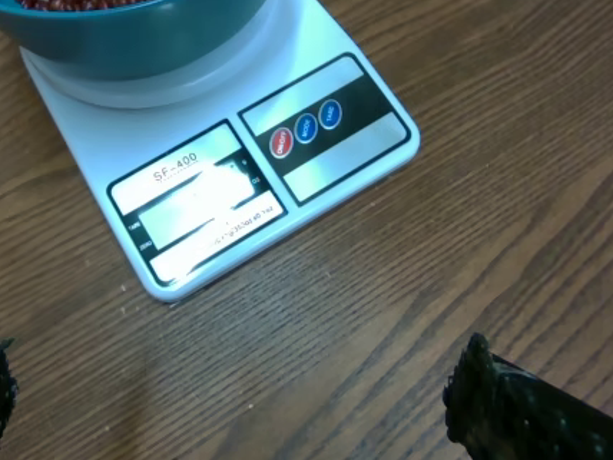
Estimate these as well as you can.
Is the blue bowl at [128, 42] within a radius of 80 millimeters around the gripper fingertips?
No.
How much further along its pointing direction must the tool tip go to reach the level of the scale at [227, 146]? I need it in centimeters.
14.5 centimeters.
